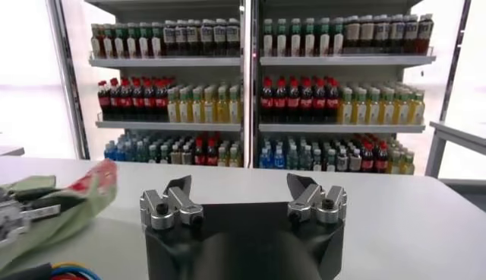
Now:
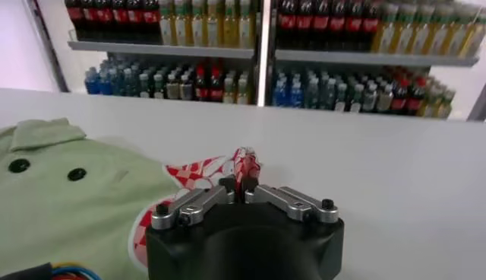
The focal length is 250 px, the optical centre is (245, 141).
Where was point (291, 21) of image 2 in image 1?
[269, 102]
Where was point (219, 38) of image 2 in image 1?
[214, 116]
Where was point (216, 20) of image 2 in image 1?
[211, 103]
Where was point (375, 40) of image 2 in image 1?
[338, 114]
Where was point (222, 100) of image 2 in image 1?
[216, 165]
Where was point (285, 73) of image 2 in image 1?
[270, 142]
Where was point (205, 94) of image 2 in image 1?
[202, 161]
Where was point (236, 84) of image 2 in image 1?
[229, 152]
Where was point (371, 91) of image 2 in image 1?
[342, 154]
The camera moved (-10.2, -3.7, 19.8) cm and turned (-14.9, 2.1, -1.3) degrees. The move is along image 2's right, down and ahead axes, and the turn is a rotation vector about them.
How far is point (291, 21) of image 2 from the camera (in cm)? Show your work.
Same point in image 1: (269, 102)
Lens distortion: small
Corrected for the turn = (269, 102) rotated by (14.9, -2.1, 1.3) degrees = (263, 32)
Disparity in x = 263 − 291 = -28 px
Pixels from centre = 263 − 245 = 18 px
Depth = (focal length × move right − pixels from centre × move ahead) ÷ disparity = (250 × (-10.2) − 18 × 19.8) ÷ (-28) = (-2550 − 356.4) ÷ (-28) = -2906.4 ÷ (-28) = 103.8 cm
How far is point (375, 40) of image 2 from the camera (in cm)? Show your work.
Same point in image 1: (338, 114)
Lens distortion: small
Corrected for the turn = (338, 114) rotated by (14.9, -2.1, 1.3) degrees = (335, 48)
Disparity in x = 335 − 375 = -40 px
Pixels from centre = 335 − 245 = 90 px
Depth = (focal length × move right − pixels from centre × move ahead) ÷ disparity = (250 × (-10.2) − 90 × 19.8) ÷ (-40) = (-2550 − 1782) ÷ (-40) = -4332 ÷ (-40) = 108.3 cm
